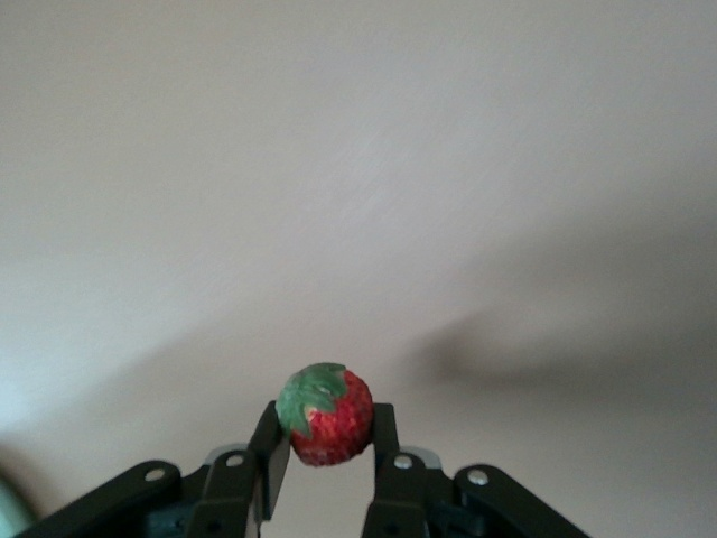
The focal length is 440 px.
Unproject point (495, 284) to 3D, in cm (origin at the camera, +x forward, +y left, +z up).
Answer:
(21.5, -6.7, -0.7)

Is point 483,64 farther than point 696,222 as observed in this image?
Yes

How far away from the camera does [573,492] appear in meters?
0.215

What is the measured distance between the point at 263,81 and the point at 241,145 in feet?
0.127

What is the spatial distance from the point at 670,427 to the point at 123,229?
1.119 feet

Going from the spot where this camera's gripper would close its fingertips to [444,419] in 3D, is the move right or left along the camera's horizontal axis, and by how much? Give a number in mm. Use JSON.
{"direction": "right", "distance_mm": 56}

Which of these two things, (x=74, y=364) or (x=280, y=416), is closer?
(x=280, y=416)

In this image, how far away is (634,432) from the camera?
20.0cm

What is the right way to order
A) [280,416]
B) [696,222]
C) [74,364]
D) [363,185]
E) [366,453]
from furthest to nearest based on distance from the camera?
[74,364]
[366,453]
[363,185]
[696,222]
[280,416]

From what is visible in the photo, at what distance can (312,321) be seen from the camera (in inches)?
10.12

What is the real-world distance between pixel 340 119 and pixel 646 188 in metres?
0.150

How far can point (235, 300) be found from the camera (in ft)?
0.905

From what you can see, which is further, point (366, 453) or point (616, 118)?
point (366, 453)

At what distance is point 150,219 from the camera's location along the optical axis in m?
0.293

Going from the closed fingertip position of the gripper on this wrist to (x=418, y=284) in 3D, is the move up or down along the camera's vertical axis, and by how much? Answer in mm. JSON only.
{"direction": "up", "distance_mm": 53}

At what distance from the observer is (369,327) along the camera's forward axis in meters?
0.244

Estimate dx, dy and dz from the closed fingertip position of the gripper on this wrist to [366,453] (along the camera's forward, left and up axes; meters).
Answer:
(0.094, -0.014, -0.049)

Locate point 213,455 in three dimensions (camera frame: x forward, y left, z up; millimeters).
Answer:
(122, 42, -53)

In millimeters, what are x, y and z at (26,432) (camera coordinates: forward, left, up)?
(382, 298, -143)

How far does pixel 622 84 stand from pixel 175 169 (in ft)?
0.824

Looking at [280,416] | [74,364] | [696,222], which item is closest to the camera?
[280,416]

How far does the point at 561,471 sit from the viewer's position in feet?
0.706

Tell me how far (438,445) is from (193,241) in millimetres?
196

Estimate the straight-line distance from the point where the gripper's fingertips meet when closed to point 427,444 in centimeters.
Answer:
9.8

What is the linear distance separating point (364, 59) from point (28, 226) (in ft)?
0.984

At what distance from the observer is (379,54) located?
22.1 cm

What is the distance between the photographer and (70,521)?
9.1 centimetres
